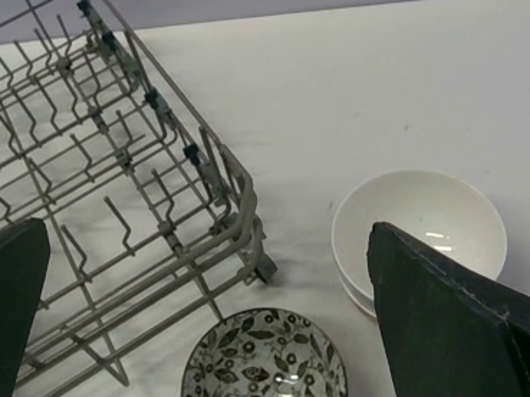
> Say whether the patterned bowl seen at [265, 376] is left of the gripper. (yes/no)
No
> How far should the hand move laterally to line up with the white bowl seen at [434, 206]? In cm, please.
right: 16.7
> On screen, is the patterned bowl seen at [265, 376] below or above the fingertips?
Below
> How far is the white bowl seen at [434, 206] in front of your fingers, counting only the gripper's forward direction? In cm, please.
17.5
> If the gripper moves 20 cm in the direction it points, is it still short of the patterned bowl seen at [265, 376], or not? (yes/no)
No
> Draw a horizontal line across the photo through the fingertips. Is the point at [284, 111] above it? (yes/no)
Yes
